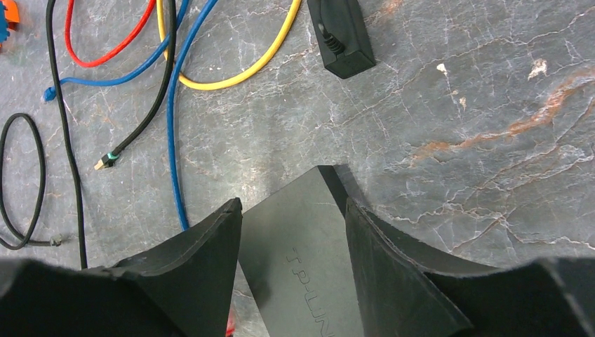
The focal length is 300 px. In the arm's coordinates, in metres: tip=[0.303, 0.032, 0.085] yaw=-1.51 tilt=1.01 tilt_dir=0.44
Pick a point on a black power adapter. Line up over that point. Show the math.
Black power adapter: at (337, 17)
Spot straight below the gripper: (338, 197)
Error right in the picture ≈ 0.007 m
Error up in the picture ≈ 0.111 m
Picture right, in the arm's axes = (cos(yaw), sin(yaw)) = (cos(-1.51), sin(-1.51)) = (0.061, -0.998)
Picture up, in the arm's axes = (-sin(yaw), cos(yaw)) = (0.998, 0.061)
Move = error right × picture right + error up × picture up = 0.007 × (0.061, -0.998) + 0.111 × (0.998, 0.061) = (0.111, 0.000) m
Goal = tip + move = (0.303, 0.032) + (0.111, 0.000) = (0.414, 0.032) m
Distance to move = √(0.111² + 0.000²) = 0.111 m
Lined up already (within 0.02 m)? 0.111 ≥ 0.02, so no
